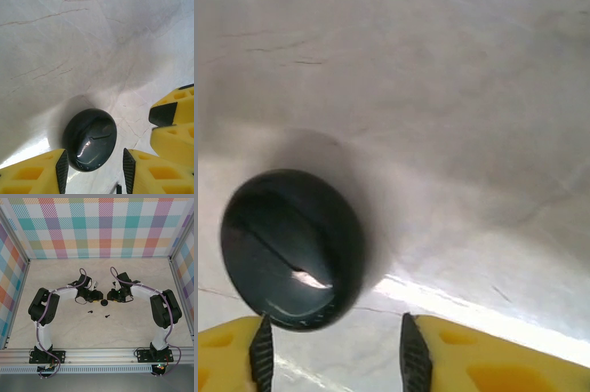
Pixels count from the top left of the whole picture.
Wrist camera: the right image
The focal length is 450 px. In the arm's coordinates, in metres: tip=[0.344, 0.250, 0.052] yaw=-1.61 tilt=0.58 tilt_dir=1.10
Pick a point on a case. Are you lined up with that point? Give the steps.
Case: at (294, 248)
Spot straight below the gripper: (410, 264)
Error right in the image ≈ -0.024 m
Error up in the image ≈ 0.008 m
Image right, in the arm's axes = (cos(yaw), sin(yaw)) = (cos(-1.61), sin(-1.61)) = (-0.039, -0.999)
Image up, in the arm's axes = (-sin(yaw), cos(yaw)) = (0.999, -0.039)
Move = error right × image right + error up × image up = -0.024 × (-0.039, -0.999) + 0.008 × (0.999, -0.039) = (0.009, 0.024) m
Target = tip + move = (0.344, 0.250) + (0.009, 0.024) = (0.353, 0.274) m
Distance to move = √(0.009² + 0.024²) = 0.026 m
Lined up (within 0.02 m)? 0.026 ≥ 0.02, so no
